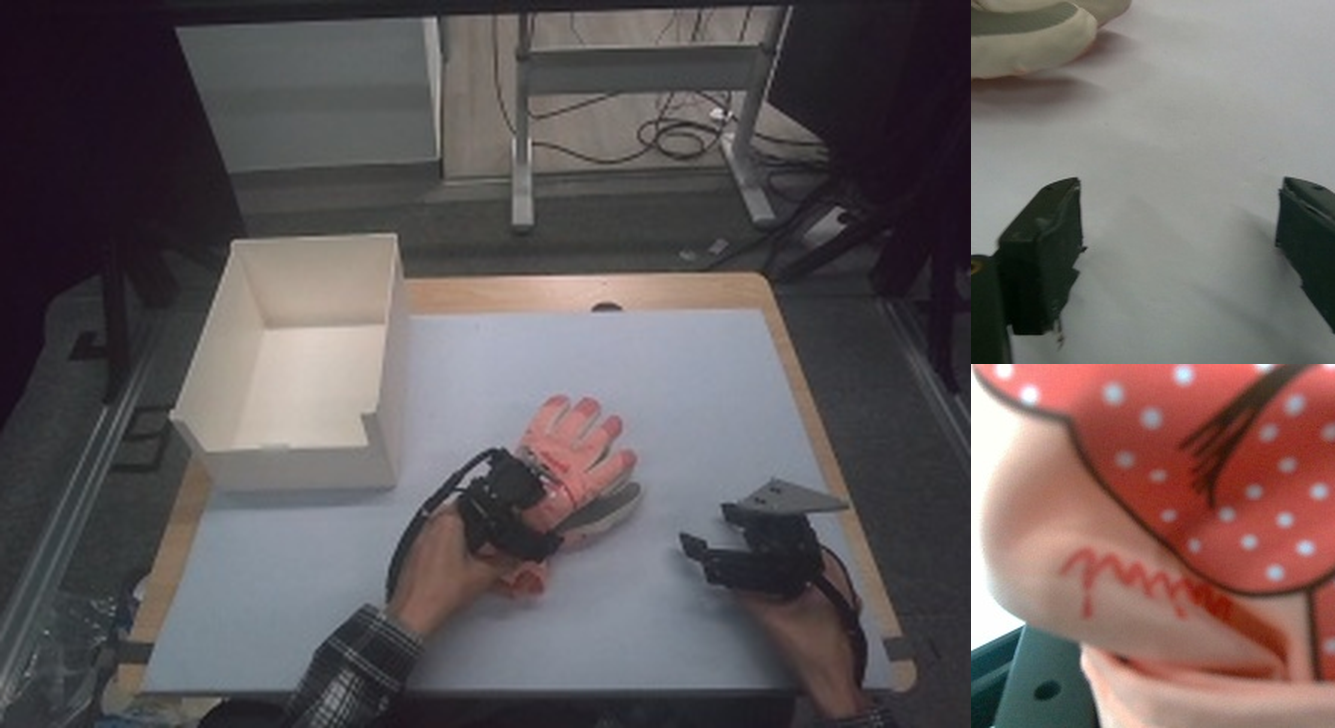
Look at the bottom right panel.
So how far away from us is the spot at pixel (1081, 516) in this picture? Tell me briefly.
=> I'd estimate 2.1 in.
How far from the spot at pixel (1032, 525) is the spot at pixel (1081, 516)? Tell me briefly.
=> It comes to 0.3 in.
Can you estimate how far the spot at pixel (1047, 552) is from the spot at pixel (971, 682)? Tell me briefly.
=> They're about 1.5 in apart.
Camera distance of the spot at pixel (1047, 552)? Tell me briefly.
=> 2.1 in or so.
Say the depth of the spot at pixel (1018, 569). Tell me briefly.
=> About 2.2 in.
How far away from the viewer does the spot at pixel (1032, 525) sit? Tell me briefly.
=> About 2.1 in.
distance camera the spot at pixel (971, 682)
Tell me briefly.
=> Around 2.9 in.
